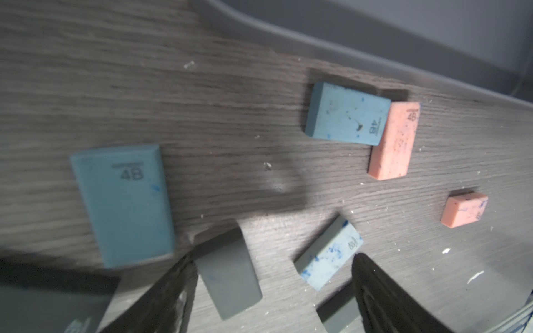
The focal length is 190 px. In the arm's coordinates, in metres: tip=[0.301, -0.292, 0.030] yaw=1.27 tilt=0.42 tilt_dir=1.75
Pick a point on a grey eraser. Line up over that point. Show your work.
Grey eraser: at (228, 276)
Spot straight below the gripper: (262, 246)
Offset right in the picture ≈ -0.021 m
Offset up in the picture ≈ -0.006 m
Picture right, in the arm's axes = (cos(yaw), sin(yaw)) = (cos(1.27), sin(1.27)) = (0.296, 0.955)
Picture up, in the arm's axes = (-sin(yaw), cos(yaw)) = (-0.955, 0.296)
Move = offset right × picture right + offset up × picture up = -0.021 × (0.296, 0.955) + (-0.006) × (-0.955, 0.296) = (0.000, -0.022) m
Goal = tip + move = (0.301, -0.292) + (0.000, -0.022) = (0.301, -0.314) m
Length of the move = √(0.000² + (-0.022)²) = 0.022 m
Lined up before the move (within 0.02 m)? 0.022 ≥ 0.02, so no
